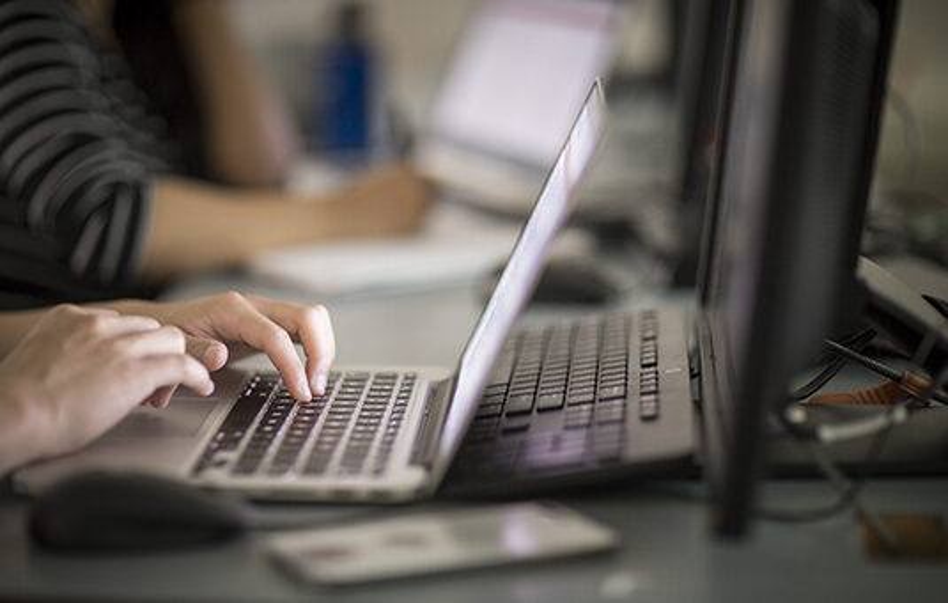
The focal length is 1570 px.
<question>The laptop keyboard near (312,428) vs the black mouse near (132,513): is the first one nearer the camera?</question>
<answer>No</answer>
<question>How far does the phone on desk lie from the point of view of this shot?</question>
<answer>~65.5 cm</answer>
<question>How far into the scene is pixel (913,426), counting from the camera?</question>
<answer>~77.9 cm</answer>
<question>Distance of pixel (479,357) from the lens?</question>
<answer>~75.8 cm</answer>
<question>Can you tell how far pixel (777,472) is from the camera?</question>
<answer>~73.6 cm</answer>
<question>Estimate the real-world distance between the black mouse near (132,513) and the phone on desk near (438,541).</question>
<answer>~12.8 cm</answer>
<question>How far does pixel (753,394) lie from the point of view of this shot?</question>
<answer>~63.4 cm</answer>
